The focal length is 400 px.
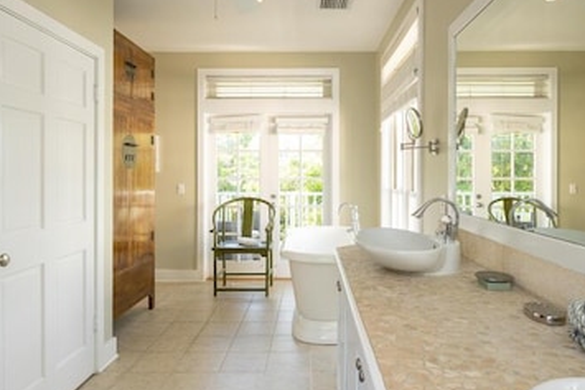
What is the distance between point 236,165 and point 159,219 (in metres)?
1.11

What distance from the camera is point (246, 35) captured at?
400cm

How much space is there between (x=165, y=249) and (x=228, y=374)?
2.47m

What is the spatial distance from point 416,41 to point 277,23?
4.78ft

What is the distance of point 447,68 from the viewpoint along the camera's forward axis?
2.01 m

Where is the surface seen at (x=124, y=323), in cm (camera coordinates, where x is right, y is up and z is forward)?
(-139, -106, 343)

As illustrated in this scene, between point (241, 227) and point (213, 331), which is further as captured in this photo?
point (241, 227)

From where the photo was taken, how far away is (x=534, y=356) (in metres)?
0.86

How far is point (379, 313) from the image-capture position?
44.6 inches

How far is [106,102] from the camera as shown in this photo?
2644 mm

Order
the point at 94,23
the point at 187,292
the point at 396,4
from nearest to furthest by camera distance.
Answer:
1. the point at 94,23
2. the point at 396,4
3. the point at 187,292

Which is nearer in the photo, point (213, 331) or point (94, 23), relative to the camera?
point (94, 23)

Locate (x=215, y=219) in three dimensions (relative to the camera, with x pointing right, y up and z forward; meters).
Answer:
(-0.82, -0.25, 4.31)

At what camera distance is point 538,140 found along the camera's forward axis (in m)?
1.35

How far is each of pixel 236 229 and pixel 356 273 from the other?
2993 mm

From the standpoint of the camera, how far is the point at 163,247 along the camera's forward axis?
15.6 ft

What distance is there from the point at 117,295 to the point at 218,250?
116 centimetres

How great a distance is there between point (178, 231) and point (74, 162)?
8.14 ft

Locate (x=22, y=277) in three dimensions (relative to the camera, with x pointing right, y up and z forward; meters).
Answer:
(-1.27, -0.38, 1.95)

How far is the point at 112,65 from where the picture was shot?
2.79 meters

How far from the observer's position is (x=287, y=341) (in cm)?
305

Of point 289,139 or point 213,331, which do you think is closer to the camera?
point 213,331

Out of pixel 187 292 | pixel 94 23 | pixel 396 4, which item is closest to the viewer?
pixel 94 23
